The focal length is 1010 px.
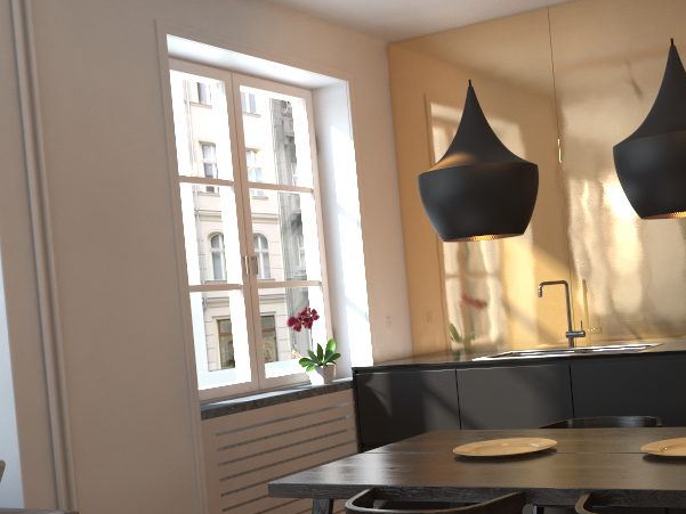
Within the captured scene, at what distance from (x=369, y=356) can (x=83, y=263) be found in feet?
6.79

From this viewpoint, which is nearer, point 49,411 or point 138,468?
point 49,411

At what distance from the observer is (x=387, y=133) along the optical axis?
6.12 metres

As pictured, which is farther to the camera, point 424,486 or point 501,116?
point 501,116

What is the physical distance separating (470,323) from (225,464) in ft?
6.05

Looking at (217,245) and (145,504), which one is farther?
(217,245)

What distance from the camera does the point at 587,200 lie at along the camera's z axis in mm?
5481

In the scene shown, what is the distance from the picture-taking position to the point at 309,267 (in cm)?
2820

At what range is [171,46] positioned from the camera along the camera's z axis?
483 centimetres

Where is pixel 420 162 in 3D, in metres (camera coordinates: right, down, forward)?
(0.47, -0.57, 6.08)

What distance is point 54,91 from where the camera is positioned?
408cm

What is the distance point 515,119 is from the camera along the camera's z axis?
5.72 m

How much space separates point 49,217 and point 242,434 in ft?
4.64

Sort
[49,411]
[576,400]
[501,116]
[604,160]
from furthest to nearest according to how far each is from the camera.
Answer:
[501,116], [604,160], [576,400], [49,411]

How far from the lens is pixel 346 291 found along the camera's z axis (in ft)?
19.1

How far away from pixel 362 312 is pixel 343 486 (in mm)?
2725

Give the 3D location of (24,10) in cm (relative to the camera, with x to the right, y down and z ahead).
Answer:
(-119, -93, 401)

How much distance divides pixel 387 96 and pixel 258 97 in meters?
47.6

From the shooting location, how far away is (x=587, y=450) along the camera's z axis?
3.22 m

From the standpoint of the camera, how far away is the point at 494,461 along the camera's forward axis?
3.20 meters

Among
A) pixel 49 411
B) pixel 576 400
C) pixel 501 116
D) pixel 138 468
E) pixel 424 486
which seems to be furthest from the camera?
pixel 501 116

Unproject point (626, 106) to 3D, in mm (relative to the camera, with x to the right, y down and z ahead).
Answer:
(1517, -809, 5356)

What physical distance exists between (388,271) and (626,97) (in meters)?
1.68
